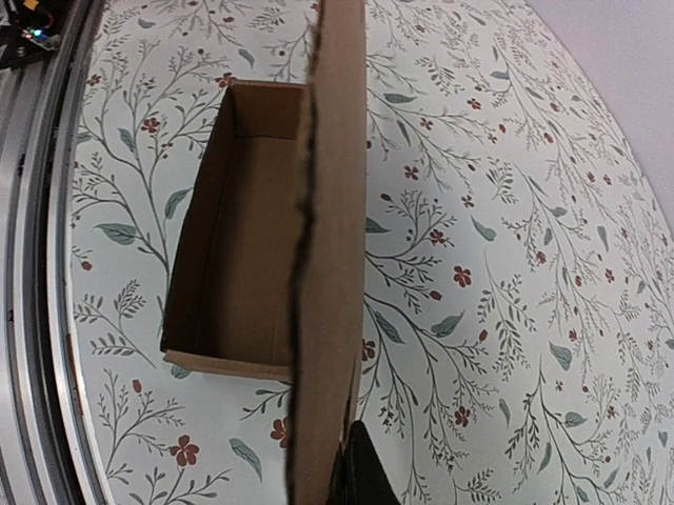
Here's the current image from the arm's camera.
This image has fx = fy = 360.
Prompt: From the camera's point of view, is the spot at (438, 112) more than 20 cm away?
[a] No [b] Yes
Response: [b] Yes

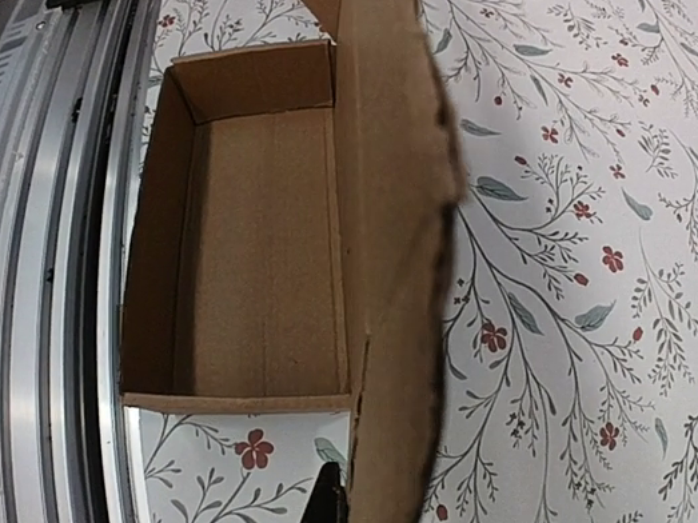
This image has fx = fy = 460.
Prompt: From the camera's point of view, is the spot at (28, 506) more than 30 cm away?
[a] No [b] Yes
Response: [a] No

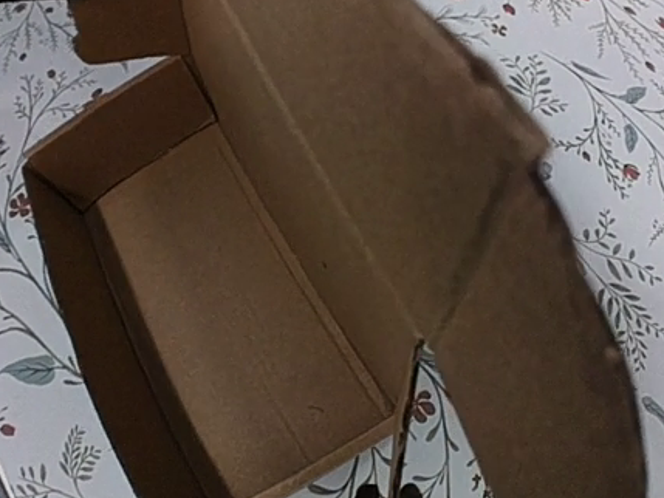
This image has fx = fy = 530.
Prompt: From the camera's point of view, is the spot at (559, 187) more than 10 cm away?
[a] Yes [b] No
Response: [a] Yes

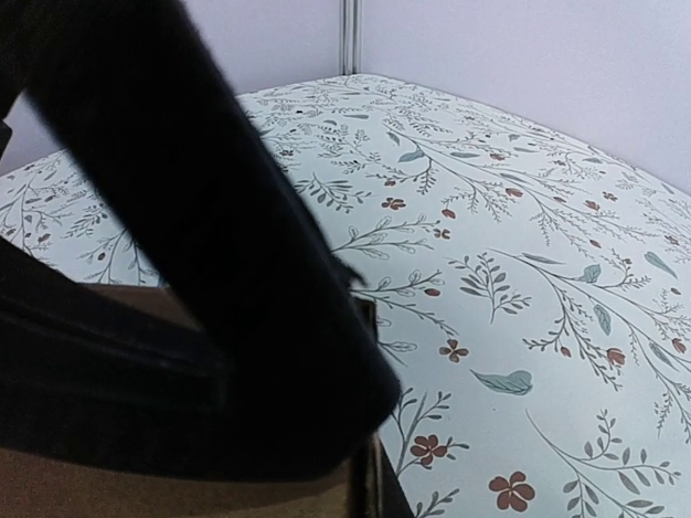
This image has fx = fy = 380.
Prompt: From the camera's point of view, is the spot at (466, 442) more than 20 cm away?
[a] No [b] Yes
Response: [a] No

